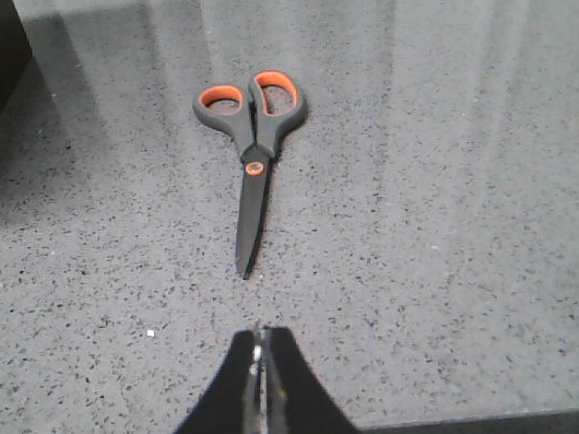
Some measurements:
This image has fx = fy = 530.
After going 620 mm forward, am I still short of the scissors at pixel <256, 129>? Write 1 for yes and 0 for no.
0

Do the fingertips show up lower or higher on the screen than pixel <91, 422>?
higher

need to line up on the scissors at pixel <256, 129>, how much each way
left: 1 mm; up: 4 mm

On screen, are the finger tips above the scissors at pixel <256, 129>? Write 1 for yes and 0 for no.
0

